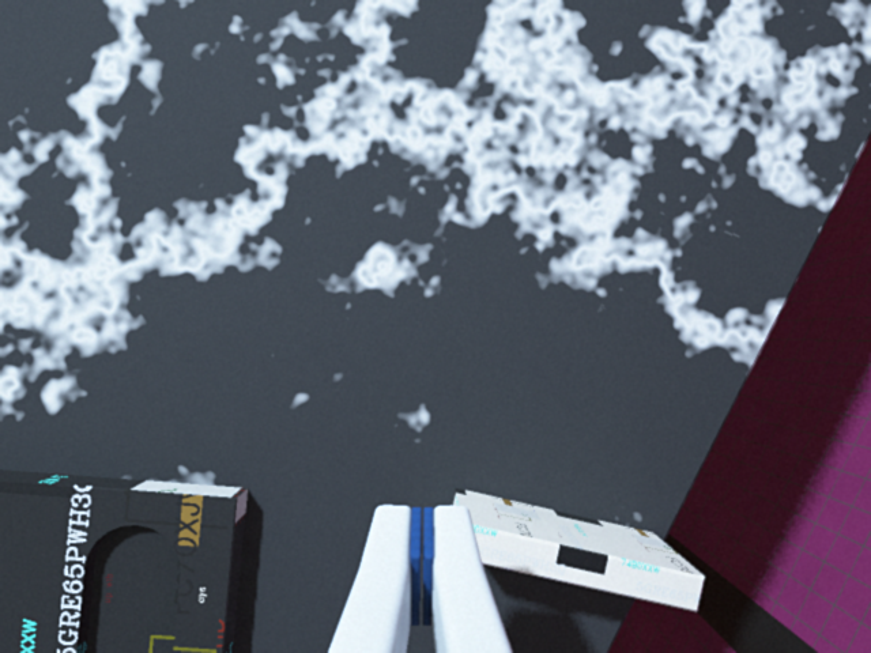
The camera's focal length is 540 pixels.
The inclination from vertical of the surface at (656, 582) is 90°.
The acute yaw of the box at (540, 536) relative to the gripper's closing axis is 12°.
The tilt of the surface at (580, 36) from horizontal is 0°.
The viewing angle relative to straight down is 2°.
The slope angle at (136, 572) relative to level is 0°.
